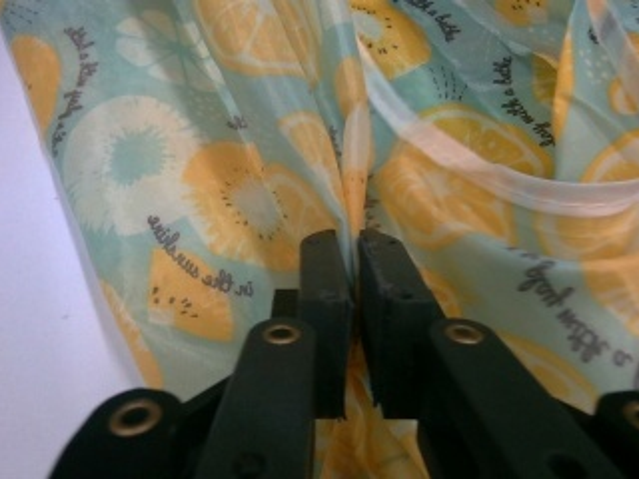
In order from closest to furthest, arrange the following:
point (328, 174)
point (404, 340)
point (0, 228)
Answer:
1. point (404, 340)
2. point (328, 174)
3. point (0, 228)

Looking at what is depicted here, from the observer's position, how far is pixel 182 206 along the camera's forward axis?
0.10 metres

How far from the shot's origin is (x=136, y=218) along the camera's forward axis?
0.10 metres

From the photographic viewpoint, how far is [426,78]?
138mm

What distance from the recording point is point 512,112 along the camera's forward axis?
0.14 m

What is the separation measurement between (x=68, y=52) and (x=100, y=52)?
15 mm

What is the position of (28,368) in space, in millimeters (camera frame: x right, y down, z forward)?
(-77, 34, 113)

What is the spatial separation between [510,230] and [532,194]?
1.2cm

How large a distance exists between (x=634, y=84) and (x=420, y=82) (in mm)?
65

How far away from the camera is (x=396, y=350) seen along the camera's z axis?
73mm

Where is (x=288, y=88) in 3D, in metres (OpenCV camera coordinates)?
(-0.008, -0.040, 0.116)

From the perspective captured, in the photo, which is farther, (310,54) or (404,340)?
(310,54)

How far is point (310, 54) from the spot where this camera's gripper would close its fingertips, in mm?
58

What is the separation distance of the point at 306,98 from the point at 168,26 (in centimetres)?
6.6

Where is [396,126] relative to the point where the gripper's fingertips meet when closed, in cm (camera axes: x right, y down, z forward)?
(1.4, -3.7, 0.6)

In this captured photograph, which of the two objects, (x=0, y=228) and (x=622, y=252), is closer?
(x=622, y=252)

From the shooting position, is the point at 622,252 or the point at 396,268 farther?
the point at 622,252

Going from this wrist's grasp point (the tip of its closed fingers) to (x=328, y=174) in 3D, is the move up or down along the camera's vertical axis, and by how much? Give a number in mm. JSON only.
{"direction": "up", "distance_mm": 22}

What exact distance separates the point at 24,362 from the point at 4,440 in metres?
0.02

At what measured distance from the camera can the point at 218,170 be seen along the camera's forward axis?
0.11m

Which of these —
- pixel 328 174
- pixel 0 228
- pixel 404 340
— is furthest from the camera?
pixel 0 228

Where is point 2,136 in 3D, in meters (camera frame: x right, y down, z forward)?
(-0.105, -0.034, 0.141)

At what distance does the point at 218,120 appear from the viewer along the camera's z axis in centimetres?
12.3

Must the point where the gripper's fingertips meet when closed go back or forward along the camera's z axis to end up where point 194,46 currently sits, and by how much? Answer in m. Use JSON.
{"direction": "forward", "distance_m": 0.026}

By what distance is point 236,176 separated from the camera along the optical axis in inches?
4.45

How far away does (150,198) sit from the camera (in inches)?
4.14

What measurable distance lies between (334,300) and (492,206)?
2.26 inches
